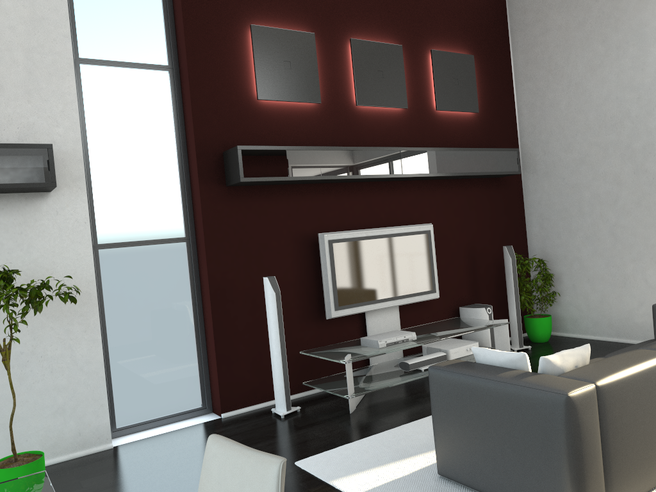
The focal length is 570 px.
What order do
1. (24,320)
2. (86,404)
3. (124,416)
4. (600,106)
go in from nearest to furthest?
(24,320) < (86,404) < (124,416) < (600,106)

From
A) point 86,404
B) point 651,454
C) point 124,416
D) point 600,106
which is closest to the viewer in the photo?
point 651,454

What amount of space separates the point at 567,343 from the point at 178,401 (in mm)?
4283

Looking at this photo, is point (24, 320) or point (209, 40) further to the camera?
point (209, 40)

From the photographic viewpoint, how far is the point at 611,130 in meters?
6.14

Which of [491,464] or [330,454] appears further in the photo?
[330,454]

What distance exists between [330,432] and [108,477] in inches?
61.5

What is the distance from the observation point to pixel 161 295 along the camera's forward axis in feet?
15.9

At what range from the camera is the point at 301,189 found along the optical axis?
5.39 metres

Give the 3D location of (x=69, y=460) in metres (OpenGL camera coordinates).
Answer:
(-1.90, -1.58, -4.18)

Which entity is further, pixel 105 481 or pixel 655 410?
pixel 105 481

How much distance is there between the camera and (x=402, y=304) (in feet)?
19.1

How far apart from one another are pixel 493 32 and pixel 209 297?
480 centimetres

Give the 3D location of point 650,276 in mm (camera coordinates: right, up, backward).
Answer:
(3370, -318, -5935)

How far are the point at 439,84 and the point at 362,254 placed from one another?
225 centimetres

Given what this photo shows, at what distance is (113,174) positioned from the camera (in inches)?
184

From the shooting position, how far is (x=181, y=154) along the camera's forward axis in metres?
4.98

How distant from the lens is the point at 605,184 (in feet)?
20.5

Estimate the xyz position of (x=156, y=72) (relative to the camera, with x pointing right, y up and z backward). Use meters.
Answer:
(-1.48, 1.50, -4.90)

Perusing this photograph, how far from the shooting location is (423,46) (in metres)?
6.32

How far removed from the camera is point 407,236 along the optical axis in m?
5.83

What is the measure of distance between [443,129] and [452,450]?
13.7 feet

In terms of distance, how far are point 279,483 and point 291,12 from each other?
4978 millimetres
